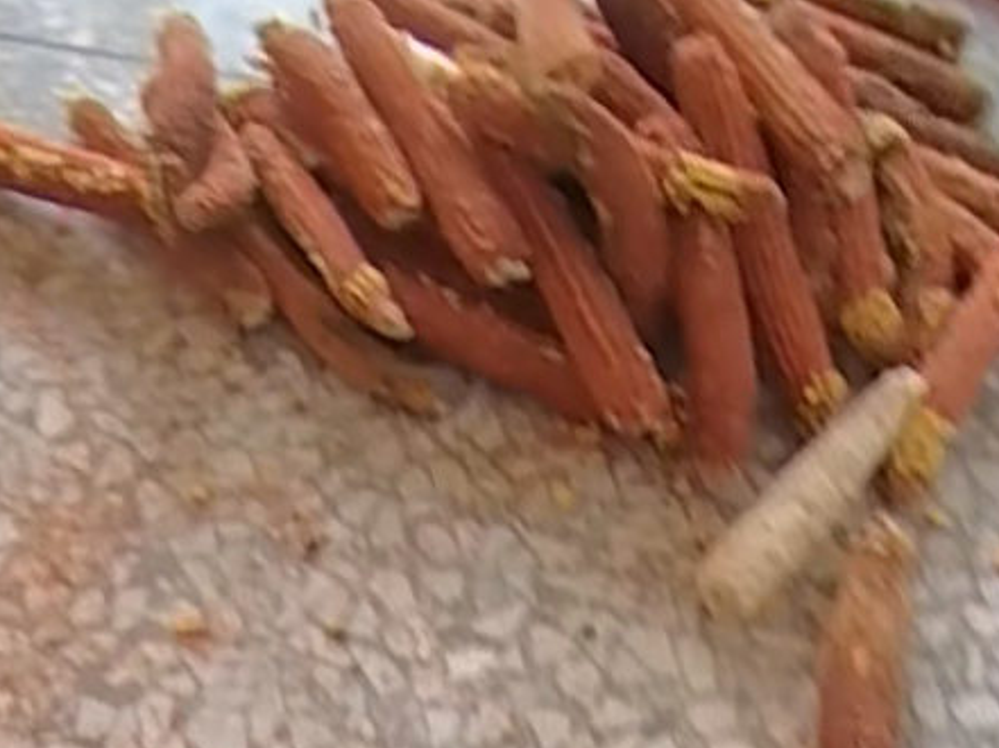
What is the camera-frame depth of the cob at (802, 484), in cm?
57.5
